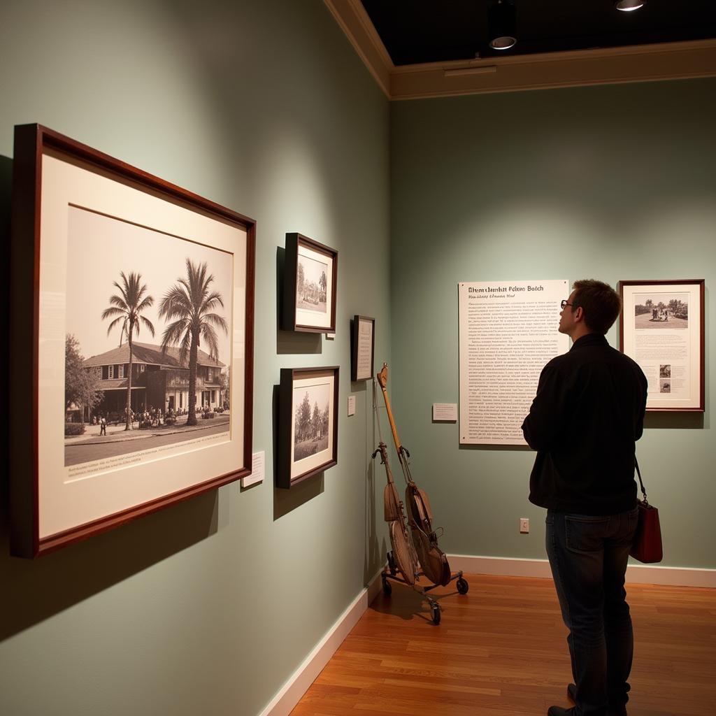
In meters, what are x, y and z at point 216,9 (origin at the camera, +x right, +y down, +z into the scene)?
(-0.44, -1.08, 2.10)

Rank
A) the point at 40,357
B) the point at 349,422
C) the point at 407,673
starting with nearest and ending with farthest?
the point at 40,357
the point at 407,673
the point at 349,422

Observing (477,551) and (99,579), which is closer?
(99,579)

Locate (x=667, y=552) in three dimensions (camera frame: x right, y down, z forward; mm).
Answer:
(2016, 1264, 4398)

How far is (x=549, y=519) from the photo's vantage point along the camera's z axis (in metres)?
2.58

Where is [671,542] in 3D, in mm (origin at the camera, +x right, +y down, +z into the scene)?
(2036, 1196, 4383)

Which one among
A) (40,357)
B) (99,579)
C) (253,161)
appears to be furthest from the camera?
(253,161)

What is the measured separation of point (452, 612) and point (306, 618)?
1.24 m

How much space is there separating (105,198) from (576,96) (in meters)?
3.90

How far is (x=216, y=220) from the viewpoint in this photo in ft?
6.53

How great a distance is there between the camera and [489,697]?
2.88 meters

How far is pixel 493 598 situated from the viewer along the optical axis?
13.4 feet

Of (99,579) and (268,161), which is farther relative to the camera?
(268,161)

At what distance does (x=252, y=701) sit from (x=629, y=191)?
376cm

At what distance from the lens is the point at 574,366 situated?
2455 mm

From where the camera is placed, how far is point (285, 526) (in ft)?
8.91

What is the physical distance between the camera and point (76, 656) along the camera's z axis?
147cm

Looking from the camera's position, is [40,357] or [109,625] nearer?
[40,357]

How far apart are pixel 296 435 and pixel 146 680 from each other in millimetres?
1151

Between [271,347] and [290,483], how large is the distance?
0.54 m

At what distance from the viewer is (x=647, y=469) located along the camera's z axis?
14.4 feet

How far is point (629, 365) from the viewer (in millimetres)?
2514

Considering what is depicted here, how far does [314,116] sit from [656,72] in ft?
8.64
